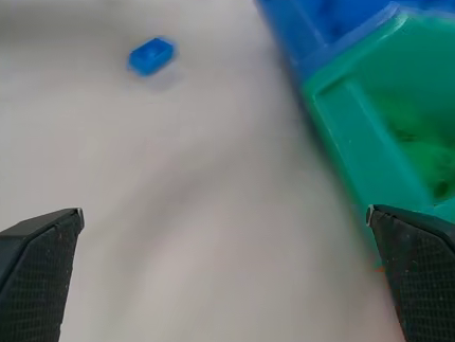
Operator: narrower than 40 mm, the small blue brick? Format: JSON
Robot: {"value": true}
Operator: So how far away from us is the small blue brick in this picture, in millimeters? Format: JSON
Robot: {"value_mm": 265}
